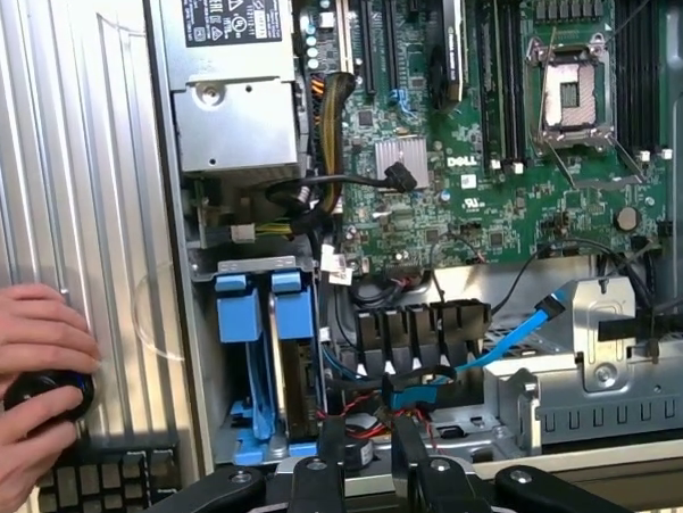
How far does the small black knob @ (41, 383) lie from the point of view of this shot, in centimetres? Leave out the unit.
35.4
Okay, the ribbed panel @ (76, 156) versus point (485, 390): which one's closer to the camera?
point (485, 390)
Depth of point (89, 180) from the viewer, in centimetres? Leave out the unit.
39.6
